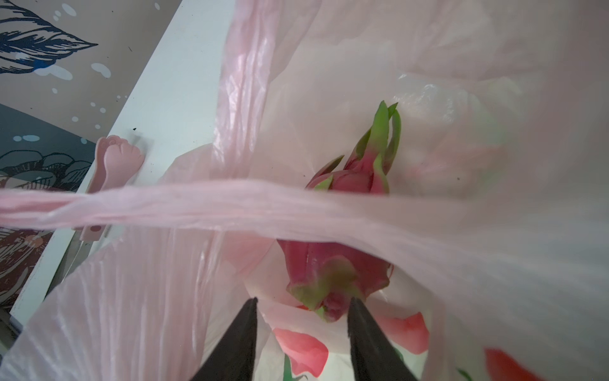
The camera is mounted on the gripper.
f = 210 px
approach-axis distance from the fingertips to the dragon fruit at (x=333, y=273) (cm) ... 3.8
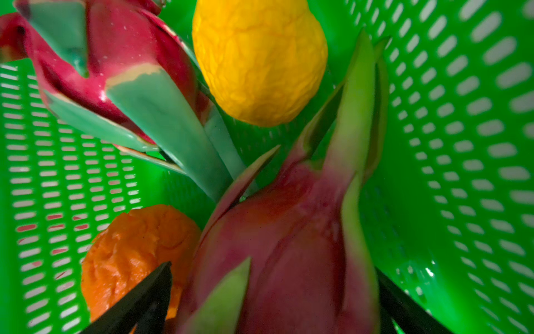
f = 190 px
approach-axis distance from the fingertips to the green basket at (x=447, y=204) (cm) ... 0.8
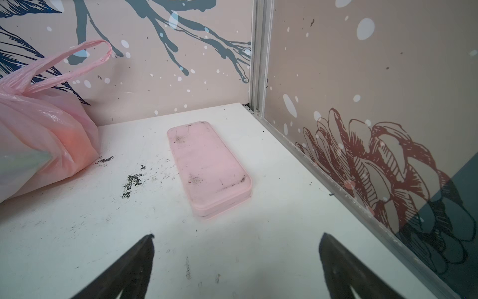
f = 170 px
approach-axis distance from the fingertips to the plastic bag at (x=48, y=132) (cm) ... 15.6
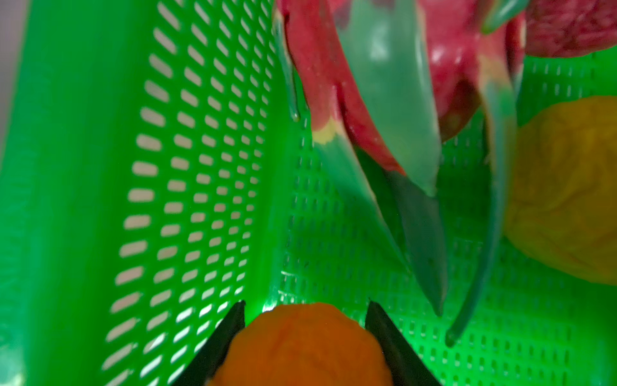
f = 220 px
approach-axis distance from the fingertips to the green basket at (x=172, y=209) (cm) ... 0.7
